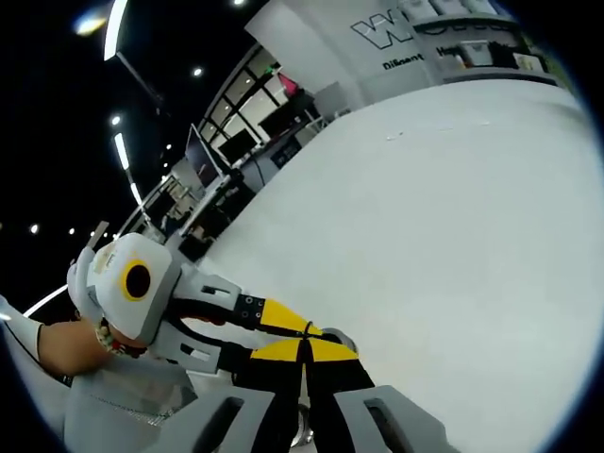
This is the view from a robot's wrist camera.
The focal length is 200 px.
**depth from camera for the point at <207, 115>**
344.3 centimetres

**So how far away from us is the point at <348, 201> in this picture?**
29.7 centimetres

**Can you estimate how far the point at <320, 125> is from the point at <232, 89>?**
232.1 centimetres

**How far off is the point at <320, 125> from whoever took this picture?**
216.9 centimetres

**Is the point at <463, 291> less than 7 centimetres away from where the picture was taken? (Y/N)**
N

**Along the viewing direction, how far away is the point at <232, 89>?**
288.9 centimetres

